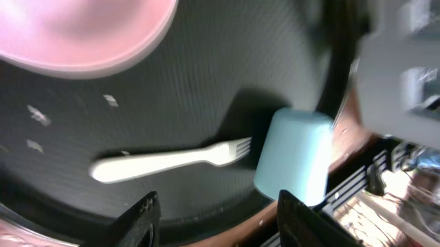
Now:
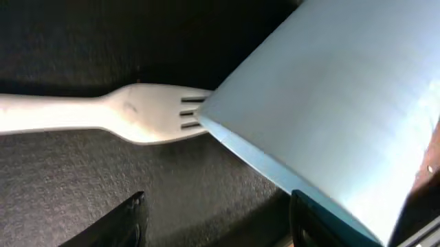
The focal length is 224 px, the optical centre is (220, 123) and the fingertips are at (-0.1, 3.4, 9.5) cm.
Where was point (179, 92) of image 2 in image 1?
[236, 142]
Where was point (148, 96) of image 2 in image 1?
[223, 146]
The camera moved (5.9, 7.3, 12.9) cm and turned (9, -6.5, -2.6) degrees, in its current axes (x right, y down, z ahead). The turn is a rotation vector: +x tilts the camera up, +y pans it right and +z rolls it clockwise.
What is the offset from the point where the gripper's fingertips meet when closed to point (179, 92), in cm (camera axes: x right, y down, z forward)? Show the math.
In image 1: (236, 142)
Lens distortion: small
Corrected for the turn = (236, 142) rotated by (-9, 6.5, 2.6) degrees = (261, 180)
Disparity in y = 180 - 92 = 88 px
Pixels from centre = 180 - 123 = 57 px
Depth = (focal length * move down - pixels from centre * move ahead) / disparity = (224 * 7.3 - 57 * 12.9) / 88 = (1635.2 - 735.3) / 88 = 899.9 / 88 = 10.2 cm
Right of the camera = (x - centre x) * depth / focal length = (179 - 220) * 10.2 / 224 = -1.9 cm
Down from the camera = (y - centre y) * depth / focal length = (92 - 123) * 10.2 / 224 = -1.4 cm
From the fingertips = (right, down, depth) - fingertips = (-1.9, -1.4, 10.2) - (-0.1, 3.4, 9.5) = (-1.8, -4.8, 0.7) cm
If I closed now, would that point be between the fingertips? no
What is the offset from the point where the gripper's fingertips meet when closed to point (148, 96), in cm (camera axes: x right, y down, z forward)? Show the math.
In image 1: (223, 146)
Lens distortion: small
Corrected for the turn = (223, 146) rotated by (-9, 6.5, 2.6) degrees = (247, 184)
Disparity in x = 247 - 148 = 99 px
Pixels from centre = 247 - 220 = 27 px
Depth = (focal length * move right - pixels from centre * move ahead) / disparity = (224 * 5.9 - 27 * 12.9) / 99 = (1321.6 - 348.3) / 99 = 973.3 / 99 = 9.8 cm
Right of the camera = (x - centre x) * depth / focal length = (148 - 220) * 9.8 / 224 = -3.1 cm
Down from the camera = (y - centre y) * depth / focal length = (96 - 123) * 9.8 / 224 = -1.2 cm
From the fingertips = (right, down, depth) - fingertips = (-3.1, -1.2, 9.8) - (-0.1, 3.4, 9.5) = (-3.0, -4.6, 0.3) cm
If I closed now, would that point be between the fingertips? no
